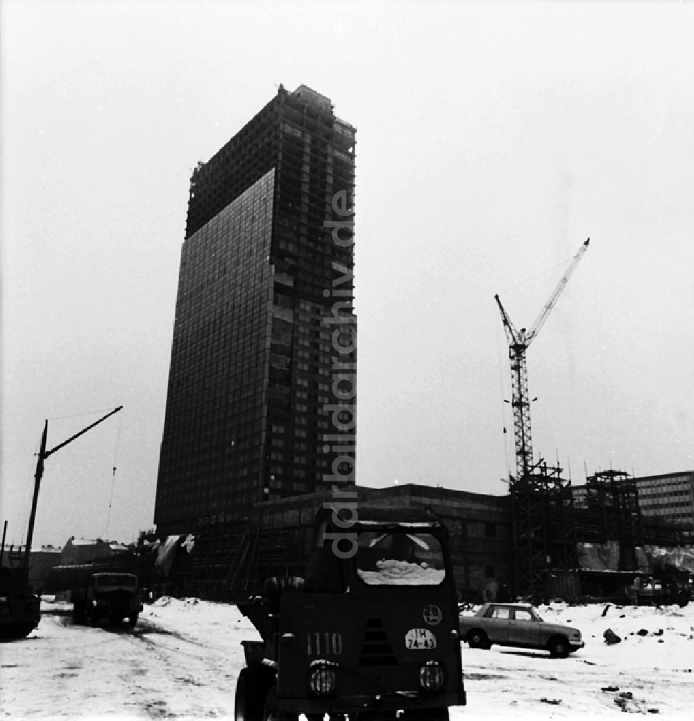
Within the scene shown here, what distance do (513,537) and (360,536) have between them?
206 feet

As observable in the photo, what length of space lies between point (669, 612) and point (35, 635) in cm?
2552

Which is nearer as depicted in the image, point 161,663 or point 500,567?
point 161,663

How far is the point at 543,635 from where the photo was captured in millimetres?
19484

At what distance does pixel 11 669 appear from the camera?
14203 millimetres

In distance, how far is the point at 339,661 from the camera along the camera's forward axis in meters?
6.23

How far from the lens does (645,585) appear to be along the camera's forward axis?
63906mm

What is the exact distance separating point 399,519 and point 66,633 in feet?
72.7

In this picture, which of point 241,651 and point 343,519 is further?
point 241,651

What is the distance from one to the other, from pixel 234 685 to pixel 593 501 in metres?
72.6

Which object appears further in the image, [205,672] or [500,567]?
[500,567]

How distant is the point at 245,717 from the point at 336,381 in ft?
25.1

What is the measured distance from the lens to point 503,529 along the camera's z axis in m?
65.5

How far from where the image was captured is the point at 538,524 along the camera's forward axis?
223 ft

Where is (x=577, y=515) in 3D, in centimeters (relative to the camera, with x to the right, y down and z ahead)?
(2671, 1801, 7288)

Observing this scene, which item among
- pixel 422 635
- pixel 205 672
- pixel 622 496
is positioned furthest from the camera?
pixel 622 496

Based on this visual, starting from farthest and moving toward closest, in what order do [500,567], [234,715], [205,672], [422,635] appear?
[500,567]
[205,672]
[234,715]
[422,635]

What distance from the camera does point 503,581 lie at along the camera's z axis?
205 ft

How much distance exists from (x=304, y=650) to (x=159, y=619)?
1278 inches

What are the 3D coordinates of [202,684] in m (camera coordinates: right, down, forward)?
(-2.93, 6.57, 12.73)

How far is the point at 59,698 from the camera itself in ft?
36.1

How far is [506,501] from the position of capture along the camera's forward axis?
221 feet

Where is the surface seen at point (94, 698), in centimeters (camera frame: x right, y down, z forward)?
(-443, 593, 1102)
